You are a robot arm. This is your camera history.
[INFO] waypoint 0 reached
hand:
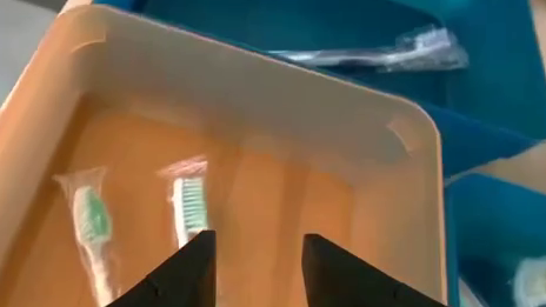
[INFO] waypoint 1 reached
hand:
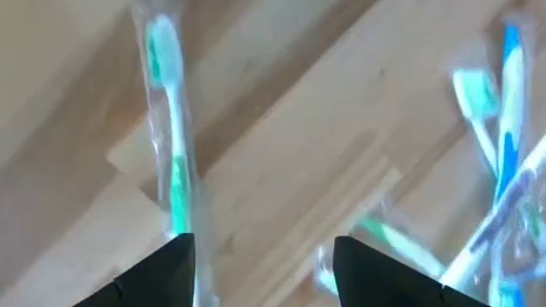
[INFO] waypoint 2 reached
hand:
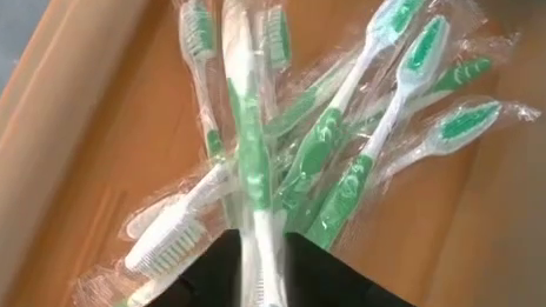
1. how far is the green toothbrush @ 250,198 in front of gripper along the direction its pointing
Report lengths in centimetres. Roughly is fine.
approximately 4 cm
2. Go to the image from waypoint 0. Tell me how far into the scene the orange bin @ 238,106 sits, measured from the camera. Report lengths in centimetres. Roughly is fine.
approximately 22 cm
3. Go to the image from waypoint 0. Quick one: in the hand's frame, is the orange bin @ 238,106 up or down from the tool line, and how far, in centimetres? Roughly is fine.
up by 3 cm
